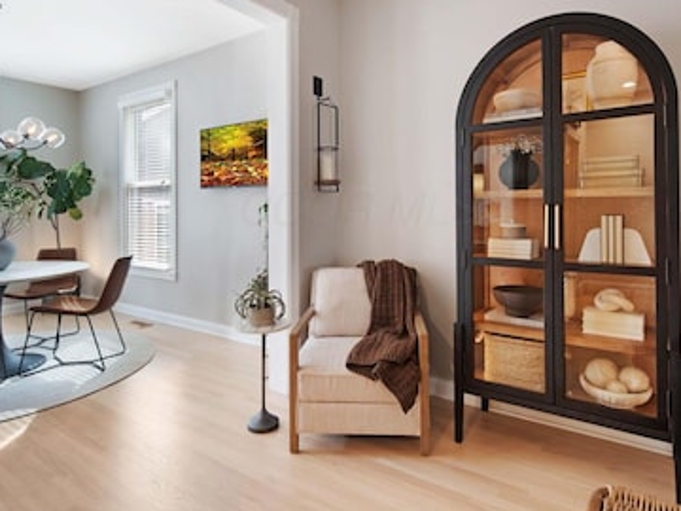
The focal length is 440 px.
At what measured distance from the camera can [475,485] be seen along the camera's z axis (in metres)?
1.95

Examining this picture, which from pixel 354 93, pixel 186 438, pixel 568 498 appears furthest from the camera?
pixel 354 93

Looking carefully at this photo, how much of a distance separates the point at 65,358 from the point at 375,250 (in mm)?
2591

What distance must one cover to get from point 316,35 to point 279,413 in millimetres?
2396

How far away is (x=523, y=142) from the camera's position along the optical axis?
78.5 inches

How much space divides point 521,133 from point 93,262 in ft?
16.7

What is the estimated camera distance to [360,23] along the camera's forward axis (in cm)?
283

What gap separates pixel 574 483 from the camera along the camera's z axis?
6.37ft

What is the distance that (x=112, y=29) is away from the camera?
3.47m

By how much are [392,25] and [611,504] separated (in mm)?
2657

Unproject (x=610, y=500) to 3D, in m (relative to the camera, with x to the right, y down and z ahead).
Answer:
(0.65, 0.57, 1.09)

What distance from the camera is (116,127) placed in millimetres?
4910

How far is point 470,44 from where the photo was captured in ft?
7.84

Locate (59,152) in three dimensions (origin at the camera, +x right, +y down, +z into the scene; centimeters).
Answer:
(-332, -127, 523)

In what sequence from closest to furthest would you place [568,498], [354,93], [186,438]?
1. [568,498]
2. [186,438]
3. [354,93]

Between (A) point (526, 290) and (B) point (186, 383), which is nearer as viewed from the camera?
(A) point (526, 290)

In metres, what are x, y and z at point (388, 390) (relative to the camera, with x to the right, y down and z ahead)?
(0.23, 0.60, 2.10)

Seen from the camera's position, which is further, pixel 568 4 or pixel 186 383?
pixel 186 383

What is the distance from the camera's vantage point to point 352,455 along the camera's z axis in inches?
86.7

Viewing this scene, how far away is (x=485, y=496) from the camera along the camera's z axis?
6.15 feet

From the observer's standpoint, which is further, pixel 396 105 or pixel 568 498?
pixel 396 105

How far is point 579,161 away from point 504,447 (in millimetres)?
1422

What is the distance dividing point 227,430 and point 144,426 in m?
0.46
